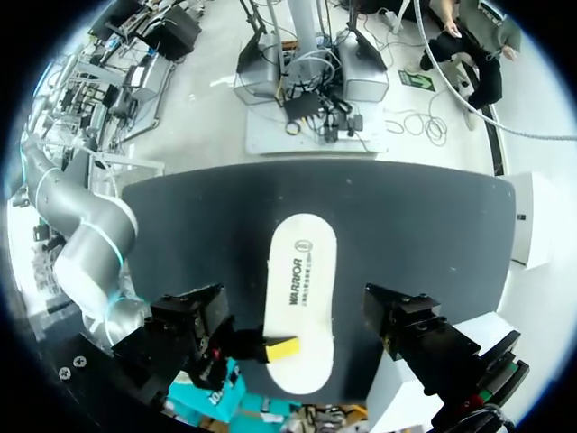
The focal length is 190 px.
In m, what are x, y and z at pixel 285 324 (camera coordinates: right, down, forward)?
(-0.009, 0.111, 0.187)

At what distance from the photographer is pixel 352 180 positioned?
1.047 ft

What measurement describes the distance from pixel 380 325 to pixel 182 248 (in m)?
0.45

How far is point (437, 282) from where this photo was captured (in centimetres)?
30.3

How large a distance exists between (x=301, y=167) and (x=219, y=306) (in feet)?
0.95

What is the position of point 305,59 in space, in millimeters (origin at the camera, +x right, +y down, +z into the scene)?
(55, -759, 653)

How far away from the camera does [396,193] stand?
1.006 ft

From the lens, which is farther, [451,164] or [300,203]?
[451,164]

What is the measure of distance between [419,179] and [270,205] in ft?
0.95

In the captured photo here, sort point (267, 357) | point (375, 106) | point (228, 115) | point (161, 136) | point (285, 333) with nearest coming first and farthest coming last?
point (267, 357) → point (285, 333) → point (375, 106) → point (228, 115) → point (161, 136)

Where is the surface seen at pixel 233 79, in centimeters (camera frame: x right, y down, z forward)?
(-44.5, -104.6, 106.4)

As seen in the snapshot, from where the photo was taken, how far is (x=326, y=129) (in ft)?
2.99

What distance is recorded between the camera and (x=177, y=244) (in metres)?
0.40

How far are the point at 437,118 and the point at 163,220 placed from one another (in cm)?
152.3

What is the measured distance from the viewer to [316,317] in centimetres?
18.6

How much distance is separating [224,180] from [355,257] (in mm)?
295

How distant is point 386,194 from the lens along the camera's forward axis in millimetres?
310

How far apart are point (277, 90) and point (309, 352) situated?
1.07 meters

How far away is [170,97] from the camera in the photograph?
1.17m

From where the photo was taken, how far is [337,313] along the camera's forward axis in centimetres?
34.8

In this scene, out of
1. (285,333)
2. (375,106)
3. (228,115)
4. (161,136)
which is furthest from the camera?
(161,136)

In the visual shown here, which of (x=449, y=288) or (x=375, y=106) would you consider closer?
(x=449, y=288)

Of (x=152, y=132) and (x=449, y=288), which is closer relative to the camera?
(x=449, y=288)
